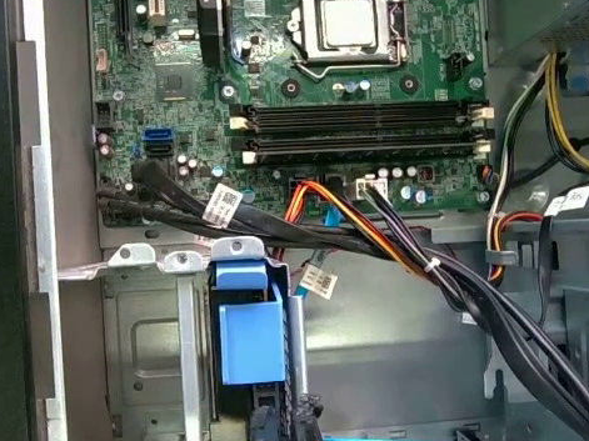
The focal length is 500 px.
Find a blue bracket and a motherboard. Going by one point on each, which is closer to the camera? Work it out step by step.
Blue bracket: at (250, 327), depth ≈ 16.2 cm
Motherboard: at (268, 61), depth ≈ 30.5 cm
Depths: 16.2 < 30.5
Answer: blue bracket
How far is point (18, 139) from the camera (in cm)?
14.4
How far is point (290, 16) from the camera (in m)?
0.306
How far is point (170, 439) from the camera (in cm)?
30.5
